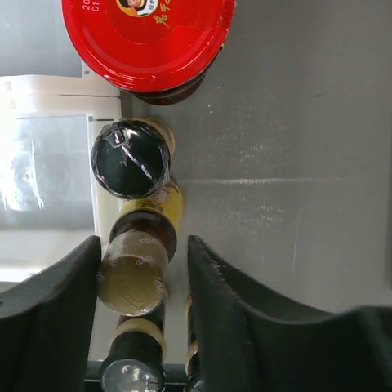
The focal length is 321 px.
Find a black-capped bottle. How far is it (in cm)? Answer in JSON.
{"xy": [130, 160], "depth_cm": 16.0}
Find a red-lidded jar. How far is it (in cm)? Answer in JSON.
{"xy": [148, 37], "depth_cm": 12.0}
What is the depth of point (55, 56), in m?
0.252
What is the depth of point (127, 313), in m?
0.127
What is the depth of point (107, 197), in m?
0.235
